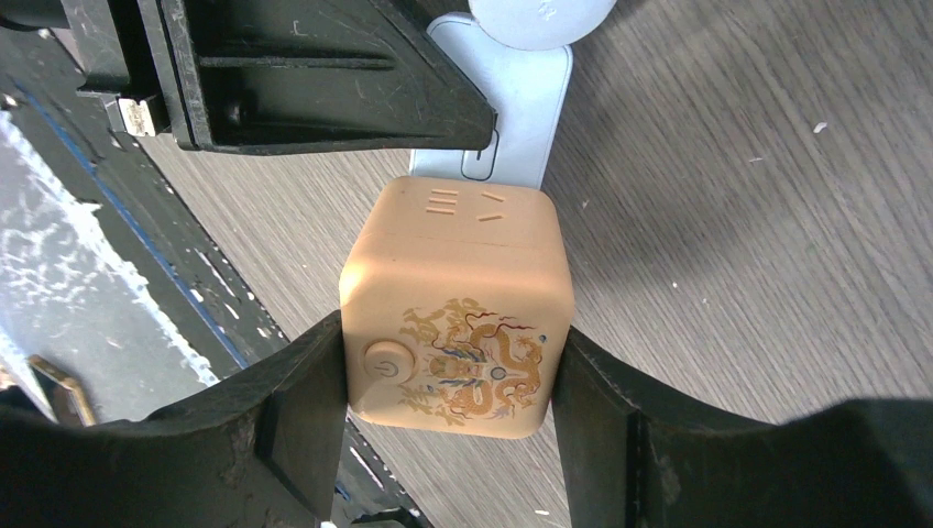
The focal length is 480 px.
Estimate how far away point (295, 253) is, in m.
0.270
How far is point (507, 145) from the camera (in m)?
0.155
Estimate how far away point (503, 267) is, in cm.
11.0
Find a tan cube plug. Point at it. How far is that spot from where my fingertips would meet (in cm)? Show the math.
Where the fingertips would meet: pixel (451, 327), depth ≈ 14.9 cm
Tan cube plug: pixel (458, 290), depth ≈ 10.9 cm
Ahead = object depth - fingertip depth = 10.9 - 14.9 = -4.0 cm
Right of the fingertips ≈ 0.2 cm
Down from the fingertips ≈ -1.3 cm
Straight-line distance = √(ahead² + right² + down²) = √((-4.0)² + 0.2² + (-1.3)²) = 4.2 cm
